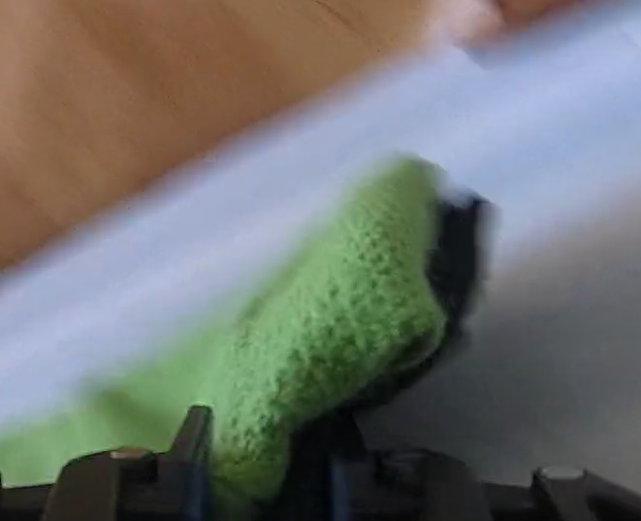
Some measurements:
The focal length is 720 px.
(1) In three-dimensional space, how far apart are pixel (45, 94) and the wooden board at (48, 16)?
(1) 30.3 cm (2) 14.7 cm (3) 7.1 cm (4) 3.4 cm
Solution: (3)
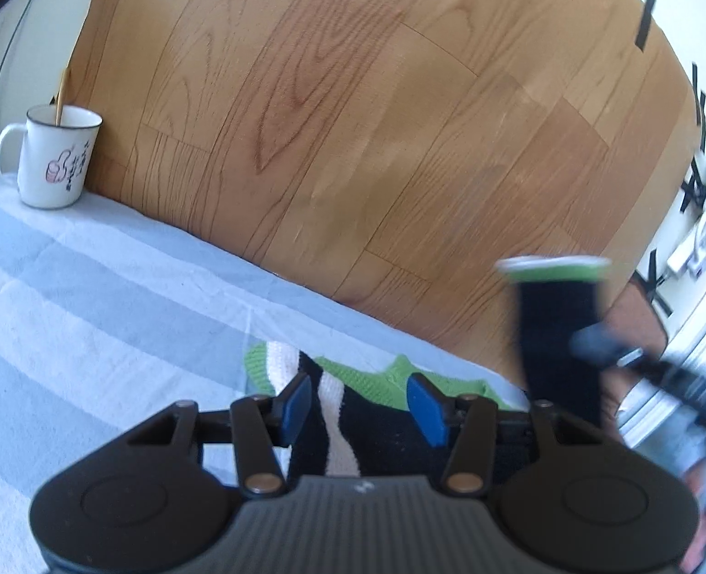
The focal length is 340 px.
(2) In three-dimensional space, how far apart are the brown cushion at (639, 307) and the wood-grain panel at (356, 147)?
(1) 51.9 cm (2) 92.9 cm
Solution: (1)
